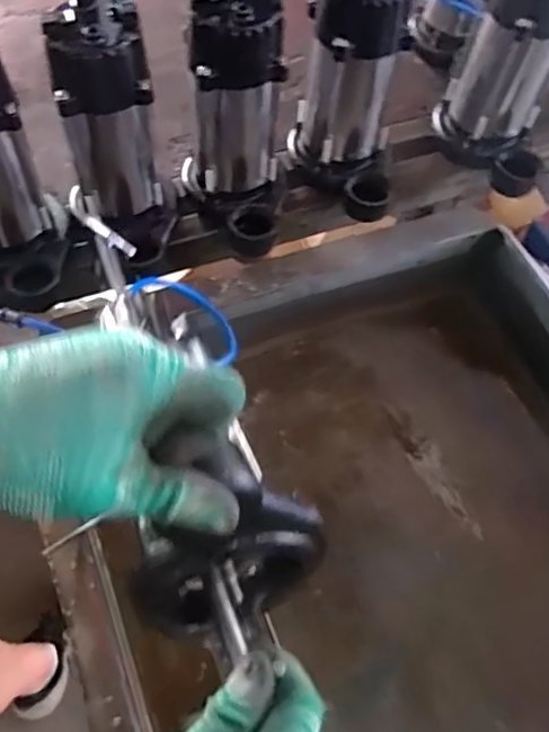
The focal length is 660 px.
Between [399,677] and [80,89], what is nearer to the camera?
[80,89]

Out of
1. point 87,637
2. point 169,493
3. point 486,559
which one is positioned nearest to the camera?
point 169,493

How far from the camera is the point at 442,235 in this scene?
774 mm

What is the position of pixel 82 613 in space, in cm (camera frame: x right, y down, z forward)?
(-15.9, 20.5, 53.1)

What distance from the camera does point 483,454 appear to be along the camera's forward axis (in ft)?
2.66

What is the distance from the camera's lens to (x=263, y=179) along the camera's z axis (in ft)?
2.52

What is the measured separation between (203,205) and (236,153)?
0.10 meters

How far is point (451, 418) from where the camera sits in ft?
2.72

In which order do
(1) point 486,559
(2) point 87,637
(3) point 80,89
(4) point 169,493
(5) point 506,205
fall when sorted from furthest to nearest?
(5) point 506,205 > (1) point 486,559 > (3) point 80,89 > (2) point 87,637 > (4) point 169,493

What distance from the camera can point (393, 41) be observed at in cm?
65.5

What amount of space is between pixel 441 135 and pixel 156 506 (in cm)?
71.2

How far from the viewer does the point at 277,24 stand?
59.8cm

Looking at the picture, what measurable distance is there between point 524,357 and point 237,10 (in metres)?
0.49

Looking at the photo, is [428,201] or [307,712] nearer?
[307,712]

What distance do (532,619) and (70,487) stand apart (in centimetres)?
67.2

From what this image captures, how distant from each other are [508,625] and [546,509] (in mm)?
142

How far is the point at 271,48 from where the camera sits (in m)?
0.61

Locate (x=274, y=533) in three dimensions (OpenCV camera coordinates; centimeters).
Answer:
(0.0, 9.2, 35.9)

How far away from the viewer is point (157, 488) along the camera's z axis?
277 mm

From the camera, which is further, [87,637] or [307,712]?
[87,637]

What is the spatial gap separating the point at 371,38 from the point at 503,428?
1.502 feet

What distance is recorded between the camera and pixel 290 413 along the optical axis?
2.432 ft

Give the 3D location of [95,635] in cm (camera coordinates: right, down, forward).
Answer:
(-14.6, 22.0, 52.2)
